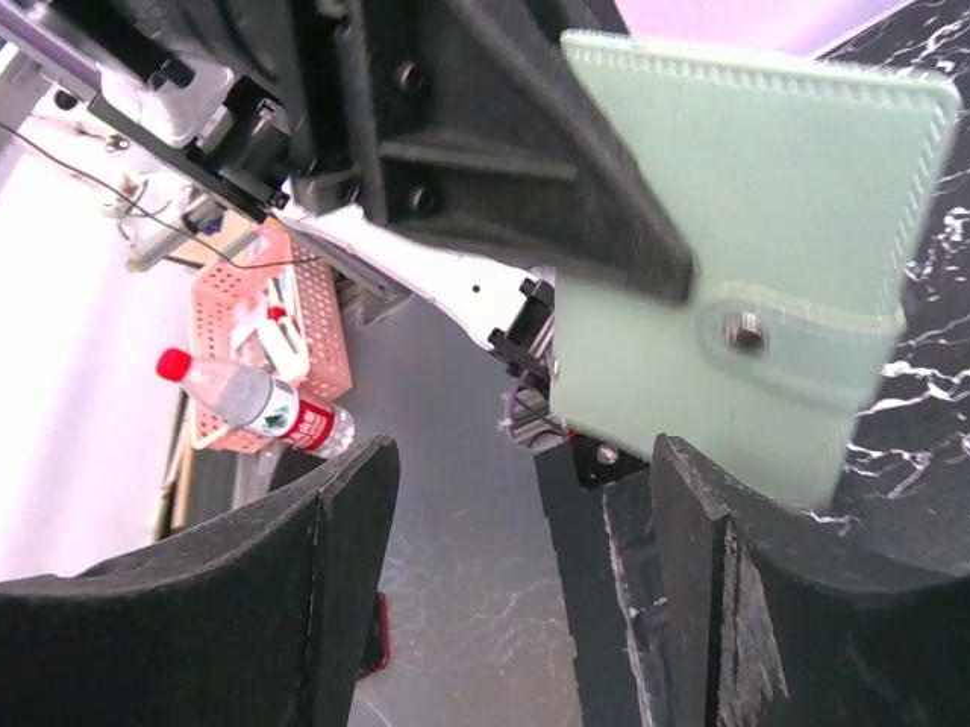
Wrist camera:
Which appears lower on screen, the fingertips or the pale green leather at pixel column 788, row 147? the fingertips
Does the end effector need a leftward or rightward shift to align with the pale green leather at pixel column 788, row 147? right
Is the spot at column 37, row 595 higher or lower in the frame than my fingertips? lower
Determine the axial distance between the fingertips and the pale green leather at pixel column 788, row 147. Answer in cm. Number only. 2.6
